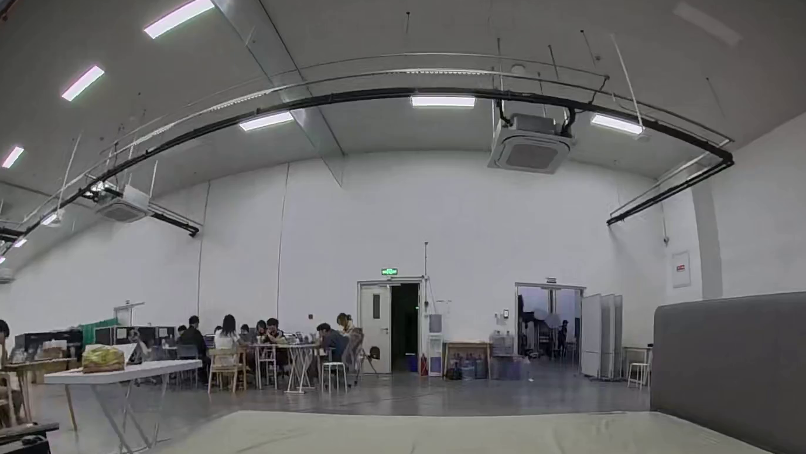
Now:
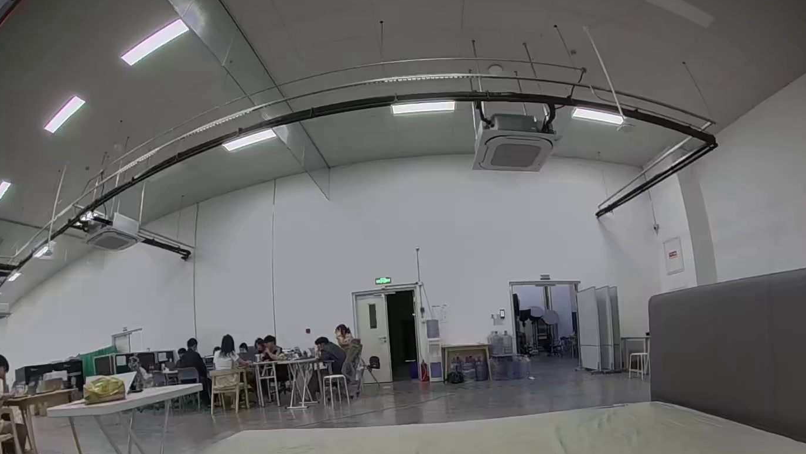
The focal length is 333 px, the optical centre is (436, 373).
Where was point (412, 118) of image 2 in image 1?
[430, 111]
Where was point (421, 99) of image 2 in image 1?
[441, 93]
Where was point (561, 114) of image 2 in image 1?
[580, 119]
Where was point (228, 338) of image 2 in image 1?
[229, 318]
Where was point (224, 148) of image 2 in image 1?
[240, 128]
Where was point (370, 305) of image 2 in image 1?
[374, 295]
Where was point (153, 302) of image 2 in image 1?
[158, 277]
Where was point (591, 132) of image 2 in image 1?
[609, 140]
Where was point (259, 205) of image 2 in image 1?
[271, 187]
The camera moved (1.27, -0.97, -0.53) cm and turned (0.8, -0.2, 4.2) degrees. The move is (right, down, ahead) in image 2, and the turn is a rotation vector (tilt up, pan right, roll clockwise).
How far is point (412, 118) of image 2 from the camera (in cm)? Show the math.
Match in image 1: (430, 111)
Lens distortion: too large to triangulate
Depth by eye ≈ 546.3 cm
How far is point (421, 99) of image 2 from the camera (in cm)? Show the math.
Match in image 1: (441, 93)
Lens distortion: too large to triangulate
Depth by eye ≈ 305.8 cm
